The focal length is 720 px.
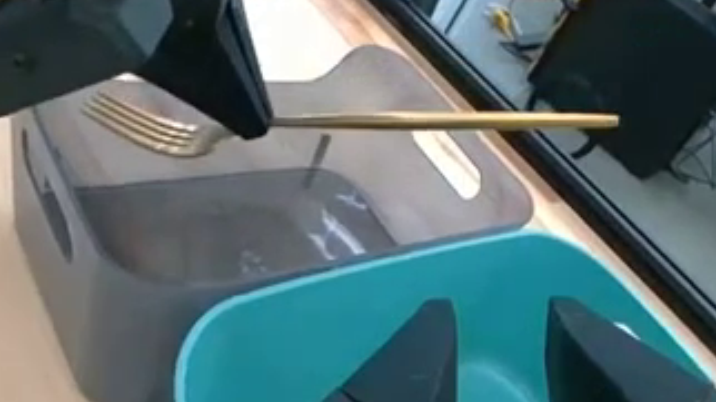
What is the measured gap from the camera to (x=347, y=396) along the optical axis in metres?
0.073

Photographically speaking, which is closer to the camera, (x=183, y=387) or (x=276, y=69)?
(x=183, y=387)

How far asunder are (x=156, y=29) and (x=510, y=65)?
2677 millimetres

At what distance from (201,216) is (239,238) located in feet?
0.071

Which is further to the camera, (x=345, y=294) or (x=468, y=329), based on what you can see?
(x=468, y=329)

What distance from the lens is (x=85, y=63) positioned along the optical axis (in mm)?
190

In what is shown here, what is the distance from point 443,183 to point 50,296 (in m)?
0.190

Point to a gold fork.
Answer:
(379, 125)

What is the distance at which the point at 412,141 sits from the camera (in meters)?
0.393

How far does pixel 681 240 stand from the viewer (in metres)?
2.284

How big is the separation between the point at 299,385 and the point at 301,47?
0.310 metres

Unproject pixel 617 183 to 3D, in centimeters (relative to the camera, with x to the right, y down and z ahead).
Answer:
(89.2, -6.1, 239.2)

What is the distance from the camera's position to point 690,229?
2354mm

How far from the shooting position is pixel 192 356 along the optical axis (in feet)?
0.679

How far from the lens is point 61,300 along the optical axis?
0.280 metres

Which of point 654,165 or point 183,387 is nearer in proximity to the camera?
point 183,387

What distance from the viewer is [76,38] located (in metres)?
0.186

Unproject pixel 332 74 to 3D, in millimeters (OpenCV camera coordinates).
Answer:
(-13, -68, 391)
